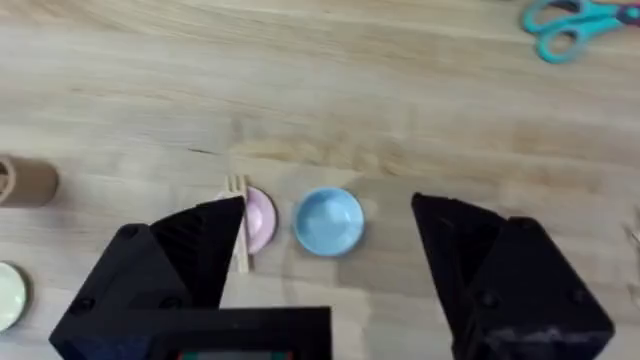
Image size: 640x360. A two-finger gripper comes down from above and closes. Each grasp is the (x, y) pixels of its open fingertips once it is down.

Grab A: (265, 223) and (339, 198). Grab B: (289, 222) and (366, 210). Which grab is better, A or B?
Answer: B

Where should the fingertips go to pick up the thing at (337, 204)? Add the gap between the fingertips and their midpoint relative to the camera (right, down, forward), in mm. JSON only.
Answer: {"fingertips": [[300, 194], [356, 249]], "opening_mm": 90, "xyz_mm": [5, 54, 422]}

